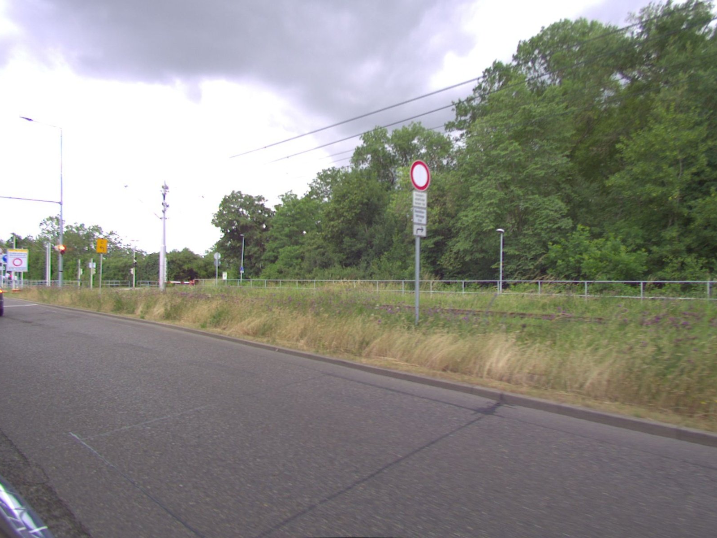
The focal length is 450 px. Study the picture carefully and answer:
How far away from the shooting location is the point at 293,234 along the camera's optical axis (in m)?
48.2

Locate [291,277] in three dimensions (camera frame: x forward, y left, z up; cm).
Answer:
(4239, 631, -77)

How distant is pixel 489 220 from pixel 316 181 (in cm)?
4441

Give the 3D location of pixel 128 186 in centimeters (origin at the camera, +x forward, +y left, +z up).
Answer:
(2877, 1483, 518)

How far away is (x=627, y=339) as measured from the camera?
20.9 feet

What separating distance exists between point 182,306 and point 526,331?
1001 cm

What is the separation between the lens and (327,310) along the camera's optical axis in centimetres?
995

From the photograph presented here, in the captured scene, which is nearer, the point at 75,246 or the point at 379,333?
the point at 379,333

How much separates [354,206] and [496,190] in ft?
48.9

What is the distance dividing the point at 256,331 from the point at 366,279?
82.9ft

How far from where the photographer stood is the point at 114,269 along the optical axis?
64.5 metres

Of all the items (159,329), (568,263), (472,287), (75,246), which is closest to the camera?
(159,329)

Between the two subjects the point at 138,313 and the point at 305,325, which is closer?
the point at 305,325

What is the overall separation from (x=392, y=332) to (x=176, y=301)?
10593 mm

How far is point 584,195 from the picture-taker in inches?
1080

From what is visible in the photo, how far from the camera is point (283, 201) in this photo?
5270 cm

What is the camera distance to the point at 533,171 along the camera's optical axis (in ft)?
82.7

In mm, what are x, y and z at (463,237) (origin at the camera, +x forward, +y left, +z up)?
(28480, -6668, 1922)

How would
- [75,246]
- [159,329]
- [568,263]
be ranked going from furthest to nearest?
[75,246], [568,263], [159,329]

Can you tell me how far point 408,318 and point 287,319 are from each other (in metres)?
2.67

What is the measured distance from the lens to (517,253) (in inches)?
1007

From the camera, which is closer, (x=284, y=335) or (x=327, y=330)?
(x=327, y=330)

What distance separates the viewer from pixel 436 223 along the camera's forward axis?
110ft
